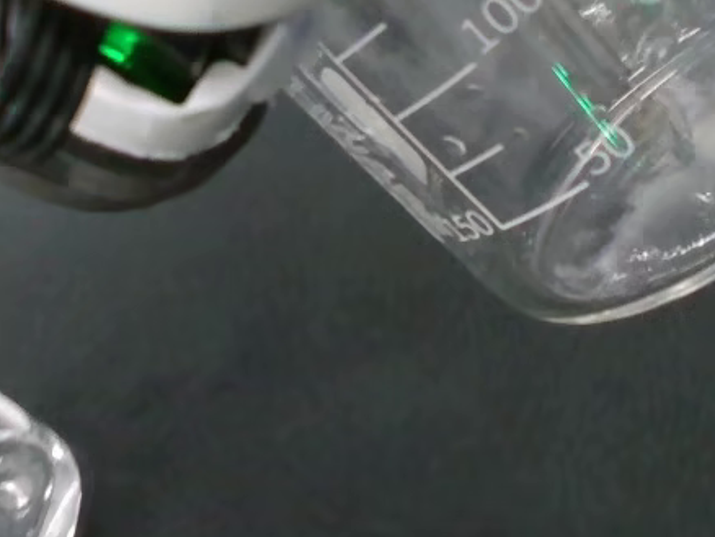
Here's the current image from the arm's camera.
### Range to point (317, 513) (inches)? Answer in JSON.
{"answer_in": 8.6}

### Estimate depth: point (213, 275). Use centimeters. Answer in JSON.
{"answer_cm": 29.0}

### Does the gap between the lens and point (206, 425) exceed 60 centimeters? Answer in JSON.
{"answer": false}

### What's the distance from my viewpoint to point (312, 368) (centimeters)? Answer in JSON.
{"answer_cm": 24.7}

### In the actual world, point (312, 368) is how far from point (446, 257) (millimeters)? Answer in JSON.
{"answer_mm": 43}

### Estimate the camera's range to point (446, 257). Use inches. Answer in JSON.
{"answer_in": 9.8}

